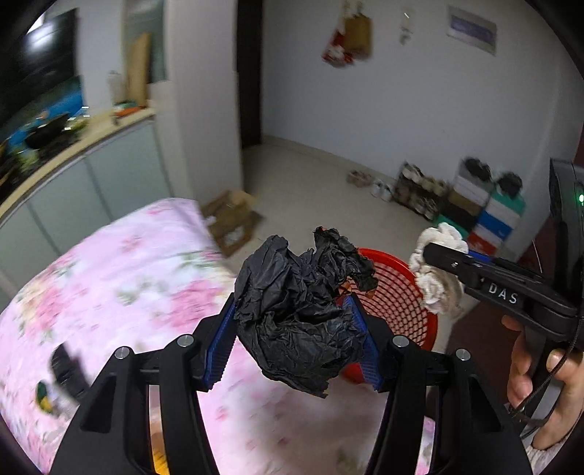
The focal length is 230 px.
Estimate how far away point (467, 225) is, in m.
1.289
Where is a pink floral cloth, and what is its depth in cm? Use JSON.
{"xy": [141, 282], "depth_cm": 25.8}
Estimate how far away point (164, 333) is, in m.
0.215
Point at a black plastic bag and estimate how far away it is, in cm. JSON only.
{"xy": [301, 338], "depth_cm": 8.9}
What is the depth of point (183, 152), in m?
0.821
